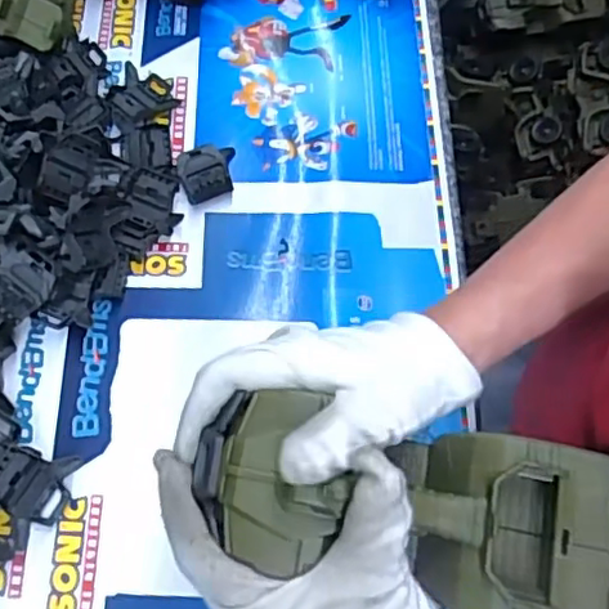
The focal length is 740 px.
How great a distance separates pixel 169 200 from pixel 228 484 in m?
0.307

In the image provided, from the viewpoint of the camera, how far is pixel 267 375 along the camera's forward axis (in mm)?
352

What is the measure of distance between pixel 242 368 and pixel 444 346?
101 millimetres

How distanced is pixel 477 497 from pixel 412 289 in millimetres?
274

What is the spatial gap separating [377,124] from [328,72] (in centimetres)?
6.8

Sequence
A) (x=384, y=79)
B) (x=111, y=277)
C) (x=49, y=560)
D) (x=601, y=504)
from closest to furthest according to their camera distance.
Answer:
(x=601, y=504) < (x=49, y=560) < (x=111, y=277) < (x=384, y=79)

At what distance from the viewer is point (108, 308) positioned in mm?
569

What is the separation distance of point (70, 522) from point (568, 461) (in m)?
0.339

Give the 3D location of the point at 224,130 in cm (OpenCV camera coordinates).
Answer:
(-7.2, -15.5, 63.9)

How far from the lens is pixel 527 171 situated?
1.076 m

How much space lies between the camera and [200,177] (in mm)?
597

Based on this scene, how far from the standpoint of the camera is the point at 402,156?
63.6 cm

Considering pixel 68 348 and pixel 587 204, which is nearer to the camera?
pixel 587 204

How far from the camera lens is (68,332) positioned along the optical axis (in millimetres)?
545

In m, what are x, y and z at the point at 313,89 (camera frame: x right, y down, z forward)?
(0.007, -0.195, 0.655)

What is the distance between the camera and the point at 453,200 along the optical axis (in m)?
0.627

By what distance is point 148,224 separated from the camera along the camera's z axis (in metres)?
0.582

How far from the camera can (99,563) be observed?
1.682 ft

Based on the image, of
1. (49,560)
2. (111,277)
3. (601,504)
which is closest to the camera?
(601,504)

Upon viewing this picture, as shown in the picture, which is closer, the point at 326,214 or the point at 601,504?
the point at 601,504

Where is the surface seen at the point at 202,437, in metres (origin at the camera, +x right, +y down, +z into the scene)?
(-0.049, 0.061, 0.349)

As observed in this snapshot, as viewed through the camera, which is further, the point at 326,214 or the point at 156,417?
the point at 326,214

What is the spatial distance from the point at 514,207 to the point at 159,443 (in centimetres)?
61.8
